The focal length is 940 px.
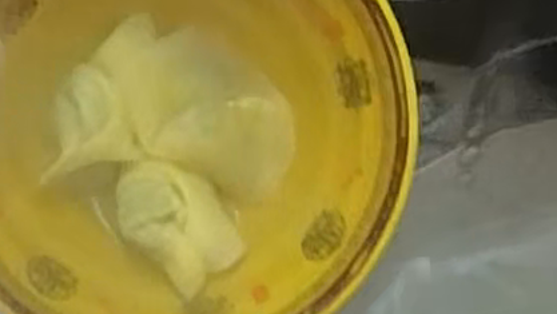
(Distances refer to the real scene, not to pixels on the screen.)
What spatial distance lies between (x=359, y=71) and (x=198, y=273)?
0.315ft

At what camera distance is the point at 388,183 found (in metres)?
0.334

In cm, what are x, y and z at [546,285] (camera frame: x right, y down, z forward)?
(13.9, 6.6, 51.7)

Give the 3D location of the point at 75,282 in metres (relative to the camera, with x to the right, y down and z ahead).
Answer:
(-0.075, 0.046, 0.346)

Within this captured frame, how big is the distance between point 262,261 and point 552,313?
0.219 meters

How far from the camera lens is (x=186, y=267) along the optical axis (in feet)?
1.163

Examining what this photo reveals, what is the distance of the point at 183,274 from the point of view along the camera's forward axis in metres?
0.355

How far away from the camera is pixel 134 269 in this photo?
36.3 cm

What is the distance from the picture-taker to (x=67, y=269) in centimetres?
34.9

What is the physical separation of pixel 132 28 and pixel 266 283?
0.112 meters

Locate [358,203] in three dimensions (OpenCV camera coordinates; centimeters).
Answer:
(2.9, 1.7, 35.1)

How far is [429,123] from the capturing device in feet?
2.017

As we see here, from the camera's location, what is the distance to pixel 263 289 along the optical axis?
0.350m

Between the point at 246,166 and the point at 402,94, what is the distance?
0.232ft

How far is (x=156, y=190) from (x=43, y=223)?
0.045 meters

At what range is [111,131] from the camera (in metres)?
0.354

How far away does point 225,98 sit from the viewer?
36.9 cm

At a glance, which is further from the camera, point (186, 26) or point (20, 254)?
point (186, 26)

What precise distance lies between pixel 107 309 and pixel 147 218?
3.6 cm
